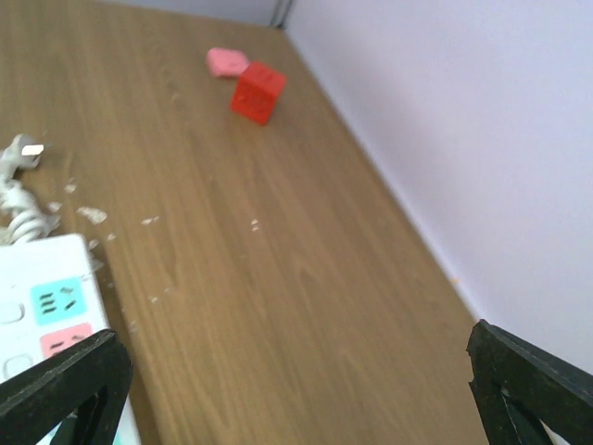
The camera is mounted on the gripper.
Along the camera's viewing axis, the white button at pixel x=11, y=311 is 0.270 m out.
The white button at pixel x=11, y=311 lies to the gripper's left.
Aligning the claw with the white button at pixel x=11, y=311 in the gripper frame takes 0.216 m left and 0.106 m down.
